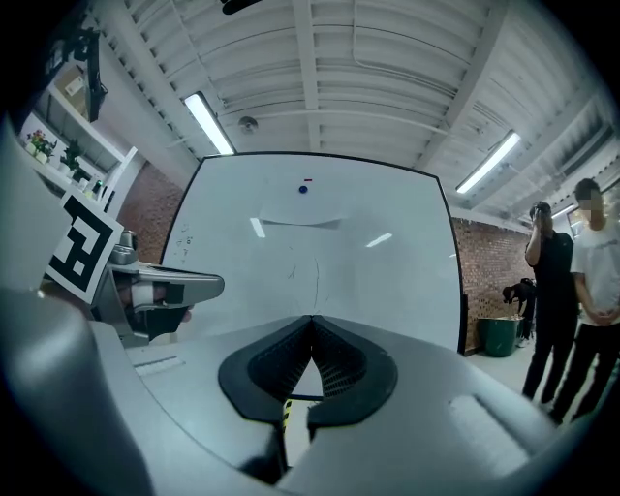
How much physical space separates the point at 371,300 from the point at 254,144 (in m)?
2.222

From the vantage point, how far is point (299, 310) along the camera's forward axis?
38.9cm

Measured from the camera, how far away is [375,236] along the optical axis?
45.7cm

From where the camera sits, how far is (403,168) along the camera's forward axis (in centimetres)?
55.4

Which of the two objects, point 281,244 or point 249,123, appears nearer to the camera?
point 281,244

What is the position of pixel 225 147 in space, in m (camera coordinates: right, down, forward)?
(-0.940, -1.086, 1.307)

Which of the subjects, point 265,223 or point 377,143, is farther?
point 377,143

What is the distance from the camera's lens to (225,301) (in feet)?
1.279

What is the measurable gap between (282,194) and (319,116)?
4.630 feet

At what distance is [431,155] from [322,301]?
2.198 metres

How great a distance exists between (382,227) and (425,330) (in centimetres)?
38.4

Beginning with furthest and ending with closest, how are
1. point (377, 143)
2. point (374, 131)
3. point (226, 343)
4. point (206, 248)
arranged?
point (377, 143)
point (374, 131)
point (206, 248)
point (226, 343)

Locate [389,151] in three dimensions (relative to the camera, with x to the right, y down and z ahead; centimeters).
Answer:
(106.5, -125.6, 161.0)

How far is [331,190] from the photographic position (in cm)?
50.5

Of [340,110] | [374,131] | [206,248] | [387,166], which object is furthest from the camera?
[374,131]

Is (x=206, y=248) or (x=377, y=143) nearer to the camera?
(x=206, y=248)

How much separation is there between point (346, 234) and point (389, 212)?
196 mm

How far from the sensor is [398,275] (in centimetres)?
42.1

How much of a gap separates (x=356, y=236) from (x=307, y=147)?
1.823 m

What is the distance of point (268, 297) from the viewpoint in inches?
15.68

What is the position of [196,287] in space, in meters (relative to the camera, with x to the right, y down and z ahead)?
(-0.117, 0.043, 0.125)

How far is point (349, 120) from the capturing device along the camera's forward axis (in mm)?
1307

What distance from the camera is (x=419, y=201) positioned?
507 millimetres
